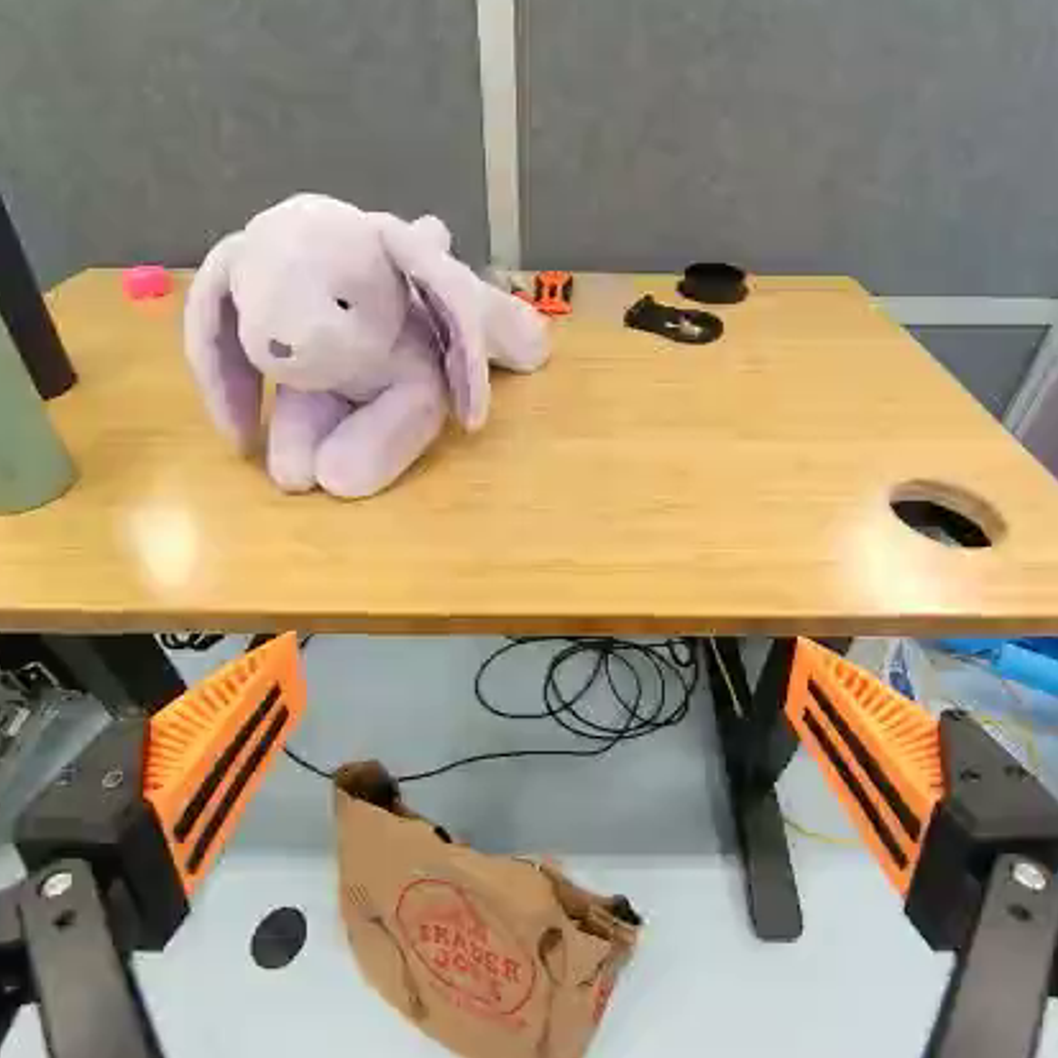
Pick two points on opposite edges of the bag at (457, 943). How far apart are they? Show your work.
Actual size ≈ 33.0 cm
Edges: (337, 884), (601, 1014)
Size in pixels = √((601 − 337)² + (1014 − 884)²) = 294 px
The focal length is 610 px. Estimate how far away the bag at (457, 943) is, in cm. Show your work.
Depth = focal length × actual size ÷ size in pixels = 610 × 33.0 ÷ 294 = 68.5 cm
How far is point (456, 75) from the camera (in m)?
0.728
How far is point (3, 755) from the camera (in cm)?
93.0
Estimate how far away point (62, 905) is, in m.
0.097
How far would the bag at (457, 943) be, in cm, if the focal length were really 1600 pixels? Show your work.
Depth = focal length × actual size ÷ size in pixels = 1600 × 33.0 ÷ 294 = 179.6 cm
